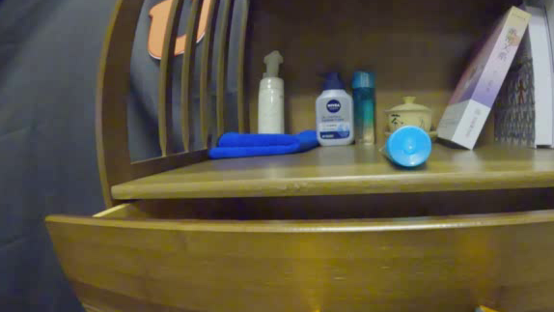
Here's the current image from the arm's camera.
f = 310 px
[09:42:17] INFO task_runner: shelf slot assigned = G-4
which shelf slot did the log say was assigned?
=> the assigned shelf slot is G-4.
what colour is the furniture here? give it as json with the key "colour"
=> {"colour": "brown"}
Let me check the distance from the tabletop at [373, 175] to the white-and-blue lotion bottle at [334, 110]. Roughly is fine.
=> 320mm
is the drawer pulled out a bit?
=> yes, the drawer is partly open.
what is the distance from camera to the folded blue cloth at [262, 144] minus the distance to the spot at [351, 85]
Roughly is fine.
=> -88mm
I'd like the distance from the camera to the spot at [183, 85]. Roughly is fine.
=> 409mm
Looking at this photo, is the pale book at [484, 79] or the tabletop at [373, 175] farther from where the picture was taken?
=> the pale book
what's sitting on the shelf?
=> blue cloth, a few bottles, lidded cup, blue cylinder, box or book, patterned item
